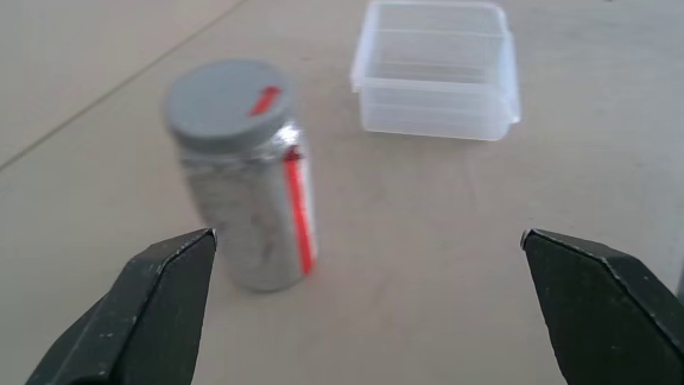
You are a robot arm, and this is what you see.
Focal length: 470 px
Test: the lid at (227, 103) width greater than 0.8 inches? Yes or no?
Yes.
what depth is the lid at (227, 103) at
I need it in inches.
6.6
